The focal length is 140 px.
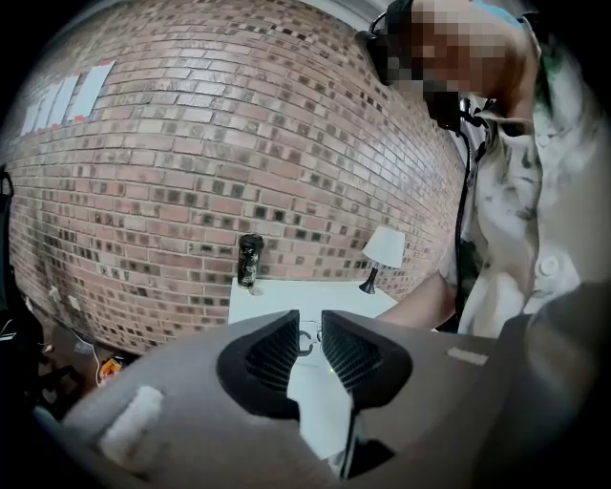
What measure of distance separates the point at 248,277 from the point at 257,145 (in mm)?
478

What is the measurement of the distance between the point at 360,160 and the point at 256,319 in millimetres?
752

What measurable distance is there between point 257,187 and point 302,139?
0.852 ft

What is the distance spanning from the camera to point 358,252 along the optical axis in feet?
2.572

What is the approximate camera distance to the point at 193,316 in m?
0.526

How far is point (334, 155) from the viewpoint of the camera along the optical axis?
0.563m

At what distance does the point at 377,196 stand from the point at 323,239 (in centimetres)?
39.4

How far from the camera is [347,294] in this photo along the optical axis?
0.670m

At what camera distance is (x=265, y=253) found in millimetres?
581

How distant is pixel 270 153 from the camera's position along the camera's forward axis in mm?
470

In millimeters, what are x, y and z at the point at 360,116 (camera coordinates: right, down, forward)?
(261, -621, 545)

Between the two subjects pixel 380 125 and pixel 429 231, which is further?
pixel 429 231

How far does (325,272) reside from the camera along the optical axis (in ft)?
2.406

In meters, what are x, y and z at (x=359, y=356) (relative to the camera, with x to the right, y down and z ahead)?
(0.030, 0.066, 0.068)

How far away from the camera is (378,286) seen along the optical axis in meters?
0.973

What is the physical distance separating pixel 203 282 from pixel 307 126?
76.1 cm

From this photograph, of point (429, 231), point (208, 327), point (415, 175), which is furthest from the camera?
point (429, 231)

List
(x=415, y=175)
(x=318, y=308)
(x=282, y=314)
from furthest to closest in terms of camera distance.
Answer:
(x=415, y=175)
(x=318, y=308)
(x=282, y=314)

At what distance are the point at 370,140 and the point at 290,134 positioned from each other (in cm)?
42.2

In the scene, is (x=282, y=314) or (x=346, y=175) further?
(x=346, y=175)

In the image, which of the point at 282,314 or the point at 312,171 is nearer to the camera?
the point at 282,314

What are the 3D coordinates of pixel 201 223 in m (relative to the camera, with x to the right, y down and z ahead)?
(-0.379, -0.069, 0.452)

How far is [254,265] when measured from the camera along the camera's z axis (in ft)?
1.595
